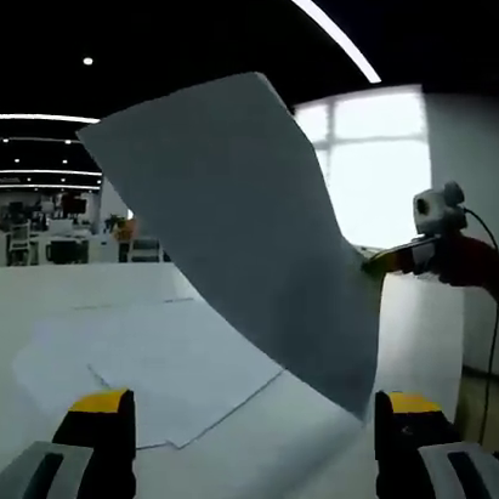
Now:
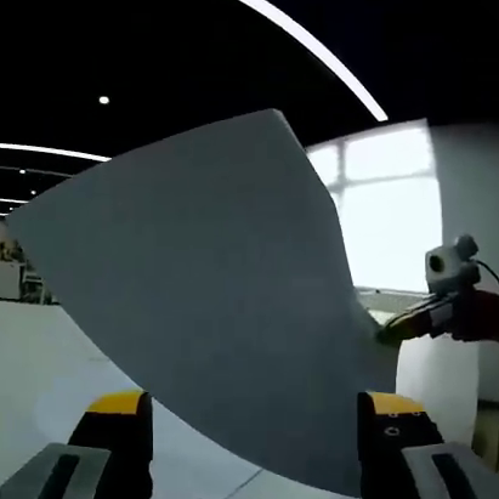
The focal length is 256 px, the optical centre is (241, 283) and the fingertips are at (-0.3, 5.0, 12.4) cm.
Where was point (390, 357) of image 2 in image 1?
[374, 291]
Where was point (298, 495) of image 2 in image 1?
[279, 423]
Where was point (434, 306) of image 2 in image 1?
[416, 244]
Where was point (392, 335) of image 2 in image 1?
[375, 267]
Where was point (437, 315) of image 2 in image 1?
[419, 252]
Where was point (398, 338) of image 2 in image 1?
[381, 270]
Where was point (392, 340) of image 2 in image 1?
[375, 273]
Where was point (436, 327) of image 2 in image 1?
[419, 264]
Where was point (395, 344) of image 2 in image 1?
[378, 277]
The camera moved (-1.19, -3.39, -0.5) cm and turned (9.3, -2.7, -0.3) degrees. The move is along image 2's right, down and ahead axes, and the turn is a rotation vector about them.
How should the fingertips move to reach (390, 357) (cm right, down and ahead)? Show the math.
Match in image 1: (374, 291)
Lens distortion: too large to triangulate
Estimated depth ≈ 24.1 cm
Right of the camera ≈ 16.5 cm
Down from the camera ≈ 8.2 cm
From the fingertips = (right, down, depth) - fingertips = (16.5, 8.2, 24.1) - (-0.3, 5.0, 12.4) = (16.8, 3.2, 11.7) cm
If I closed now, would that point be between the fingertips? no
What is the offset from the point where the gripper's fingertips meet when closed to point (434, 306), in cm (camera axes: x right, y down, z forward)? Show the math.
Match in image 1: (416, 244)
Lens distortion: too large to triangulate
Estimated depth ≈ 24.1 cm
Right of the camera ≈ 22.9 cm
Down from the camera ≈ 2.8 cm
From the fingertips = (right, down, depth) - fingertips = (22.9, 2.8, 24.1) - (-0.3, 5.0, 12.4) = (23.2, -2.2, 11.7) cm
If I closed now, would that point be between the fingertips? no
